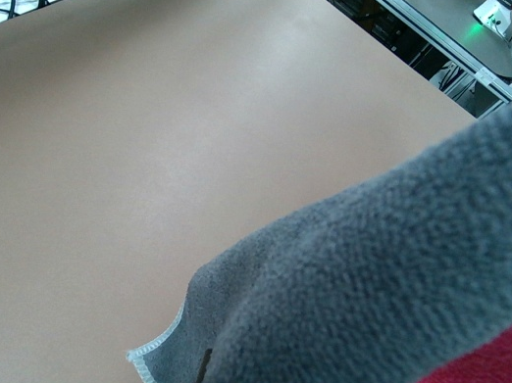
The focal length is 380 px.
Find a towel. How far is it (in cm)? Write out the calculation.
Location: (336, 307)
Opposite edges: (329, 197), (421, 379)
Size in pixels = sqrt((421 - 329)**2 + (379 - 197)**2) = 204 px
Actual size ~ 4.7 cm
Depth = focal length * actual size / size in pixels = 380 * 4.7 / 204 = 8.8 cm
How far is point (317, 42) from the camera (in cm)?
98.9
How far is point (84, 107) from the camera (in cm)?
53.2
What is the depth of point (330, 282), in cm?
8.4
